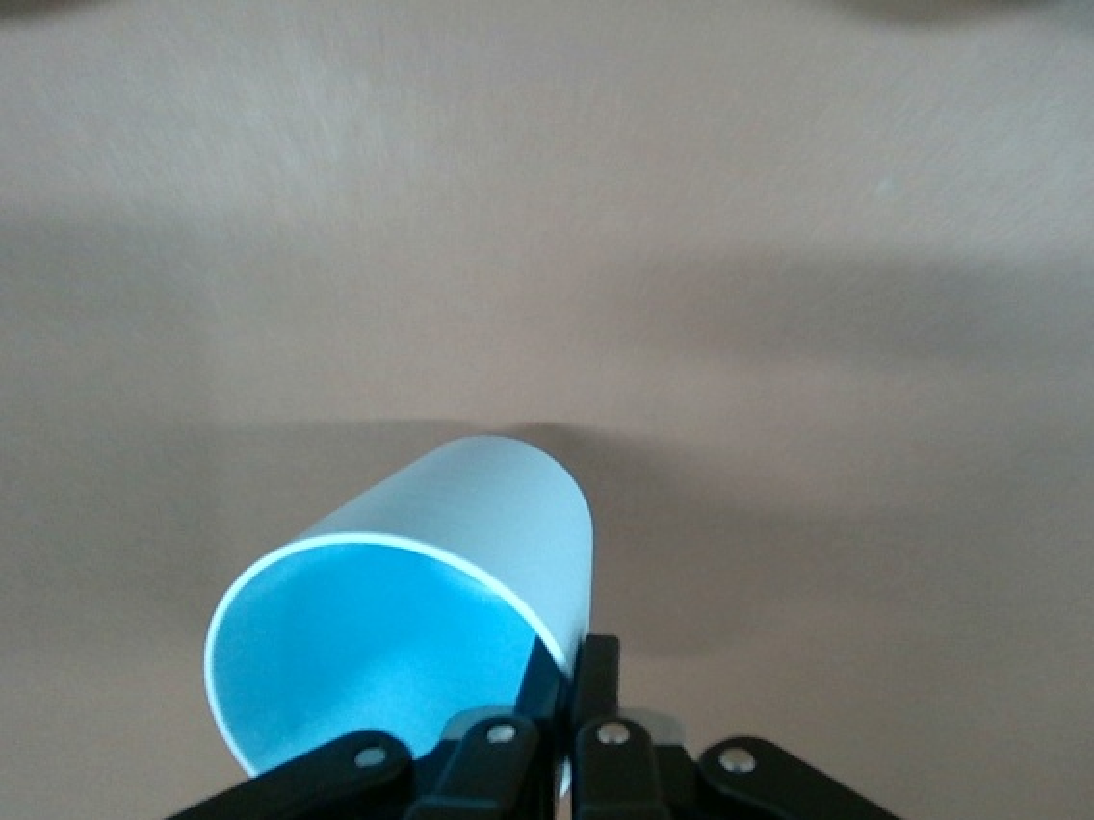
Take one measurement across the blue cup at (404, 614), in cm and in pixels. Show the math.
Real span ~ 10.8 cm
Opposite edges: (212, 712), (590, 521)
Span in the image = sqrt((590 - 212)**2 + (712 - 521)**2) = 424 px
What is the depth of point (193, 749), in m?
0.269
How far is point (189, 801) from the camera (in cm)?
27.5
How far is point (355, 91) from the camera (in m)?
0.211
